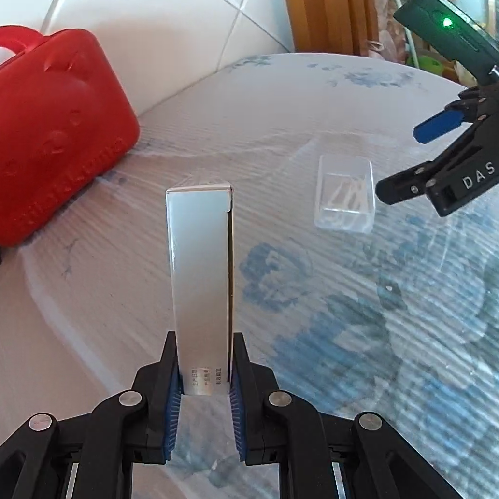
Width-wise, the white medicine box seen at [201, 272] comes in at 1.7 cm.
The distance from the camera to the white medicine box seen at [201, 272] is 8.2 cm.
